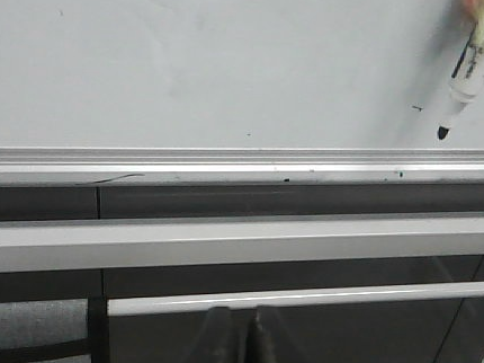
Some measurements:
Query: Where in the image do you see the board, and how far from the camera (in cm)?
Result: column 167, row 42, 23.8cm
